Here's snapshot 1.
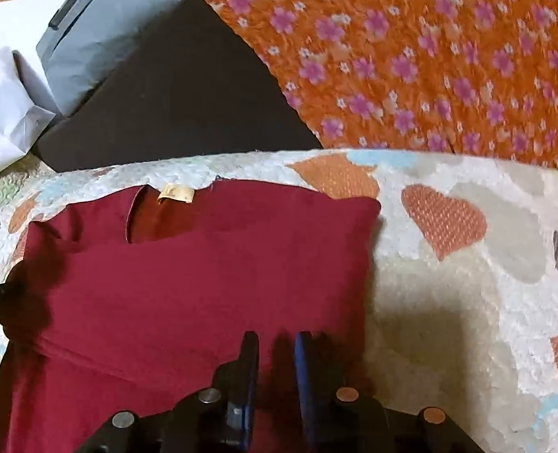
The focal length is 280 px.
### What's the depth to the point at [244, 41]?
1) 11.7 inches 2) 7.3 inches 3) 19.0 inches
1

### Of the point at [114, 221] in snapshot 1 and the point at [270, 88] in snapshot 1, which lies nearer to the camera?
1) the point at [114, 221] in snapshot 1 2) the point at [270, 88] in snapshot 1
1

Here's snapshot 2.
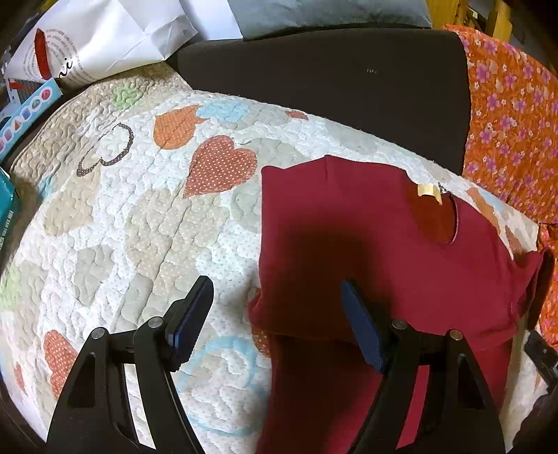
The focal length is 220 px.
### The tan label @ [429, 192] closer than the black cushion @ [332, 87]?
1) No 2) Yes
2

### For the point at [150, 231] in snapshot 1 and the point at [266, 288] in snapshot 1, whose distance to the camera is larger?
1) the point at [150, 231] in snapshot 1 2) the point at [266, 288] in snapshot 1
1

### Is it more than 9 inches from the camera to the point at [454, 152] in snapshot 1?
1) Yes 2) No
1

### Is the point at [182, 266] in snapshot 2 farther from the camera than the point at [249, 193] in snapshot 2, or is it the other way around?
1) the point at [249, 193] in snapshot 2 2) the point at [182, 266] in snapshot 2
1

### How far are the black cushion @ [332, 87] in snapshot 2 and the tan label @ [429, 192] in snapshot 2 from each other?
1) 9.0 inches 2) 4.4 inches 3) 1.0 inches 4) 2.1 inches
1

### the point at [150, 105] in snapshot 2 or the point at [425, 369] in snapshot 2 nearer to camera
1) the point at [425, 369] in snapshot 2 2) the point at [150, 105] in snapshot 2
1

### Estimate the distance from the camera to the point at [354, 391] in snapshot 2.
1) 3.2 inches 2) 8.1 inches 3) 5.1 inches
3

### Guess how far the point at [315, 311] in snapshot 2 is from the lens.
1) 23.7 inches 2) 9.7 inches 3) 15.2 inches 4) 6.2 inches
4

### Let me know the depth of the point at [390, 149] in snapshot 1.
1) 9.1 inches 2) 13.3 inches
2

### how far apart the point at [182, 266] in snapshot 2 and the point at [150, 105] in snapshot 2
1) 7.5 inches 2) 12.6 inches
2

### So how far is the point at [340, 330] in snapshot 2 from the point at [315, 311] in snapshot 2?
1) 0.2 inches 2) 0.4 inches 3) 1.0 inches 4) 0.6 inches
3

